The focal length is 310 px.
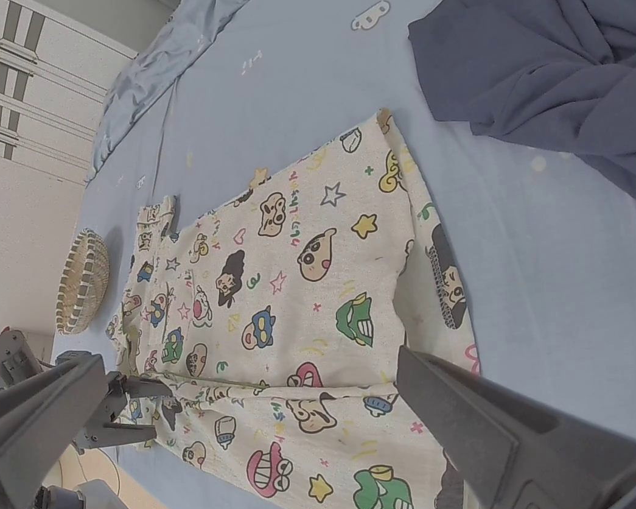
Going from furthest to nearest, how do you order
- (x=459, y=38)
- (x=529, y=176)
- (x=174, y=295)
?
(x=174, y=295) → (x=459, y=38) → (x=529, y=176)

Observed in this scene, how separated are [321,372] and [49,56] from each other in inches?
68.82

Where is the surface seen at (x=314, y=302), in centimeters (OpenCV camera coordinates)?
(-0.3, 4.2, 28.1)

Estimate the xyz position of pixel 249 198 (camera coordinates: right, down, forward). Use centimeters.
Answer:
(-8.1, -6.7, 37.1)

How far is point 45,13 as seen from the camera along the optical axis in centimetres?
75.0

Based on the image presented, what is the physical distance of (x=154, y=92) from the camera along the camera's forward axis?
2.463 feet

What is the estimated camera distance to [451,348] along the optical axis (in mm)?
208

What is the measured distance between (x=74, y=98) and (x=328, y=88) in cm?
172.1

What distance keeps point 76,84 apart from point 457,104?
1.78 m

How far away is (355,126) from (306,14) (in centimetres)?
25.9

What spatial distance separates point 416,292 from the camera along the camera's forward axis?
0.23 metres

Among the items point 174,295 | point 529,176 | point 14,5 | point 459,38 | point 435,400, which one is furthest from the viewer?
point 14,5

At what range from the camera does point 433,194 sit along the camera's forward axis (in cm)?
23.9

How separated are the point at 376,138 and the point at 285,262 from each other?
0.480 feet

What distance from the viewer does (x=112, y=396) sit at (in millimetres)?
308

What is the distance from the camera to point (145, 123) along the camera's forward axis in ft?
2.54

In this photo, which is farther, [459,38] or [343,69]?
[343,69]

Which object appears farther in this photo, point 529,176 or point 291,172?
point 291,172

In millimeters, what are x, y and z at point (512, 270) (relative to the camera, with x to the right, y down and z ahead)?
(125, 13, 196)

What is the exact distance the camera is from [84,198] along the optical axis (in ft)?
3.83

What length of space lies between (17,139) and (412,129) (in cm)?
244.2

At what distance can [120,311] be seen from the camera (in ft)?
1.62

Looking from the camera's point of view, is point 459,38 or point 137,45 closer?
point 459,38
